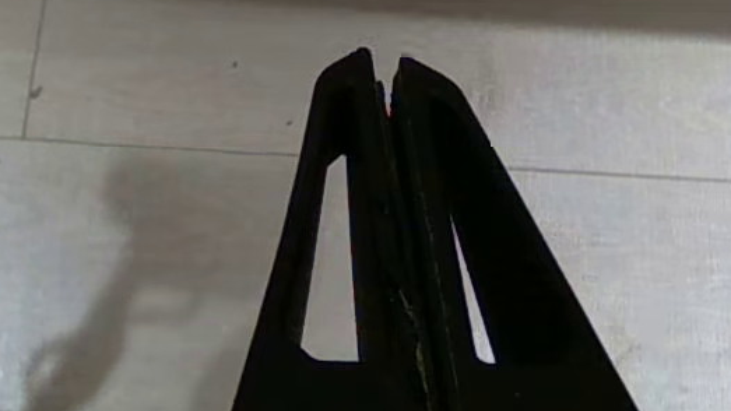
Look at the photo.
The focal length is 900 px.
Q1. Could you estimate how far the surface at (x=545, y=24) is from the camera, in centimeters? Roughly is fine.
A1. 74 cm

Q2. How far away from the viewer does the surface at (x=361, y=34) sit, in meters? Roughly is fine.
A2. 0.71 m

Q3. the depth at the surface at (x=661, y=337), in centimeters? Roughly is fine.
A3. 70 cm

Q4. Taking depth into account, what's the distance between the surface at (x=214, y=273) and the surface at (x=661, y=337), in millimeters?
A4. 337 mm

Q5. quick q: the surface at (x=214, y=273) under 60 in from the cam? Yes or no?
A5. yes

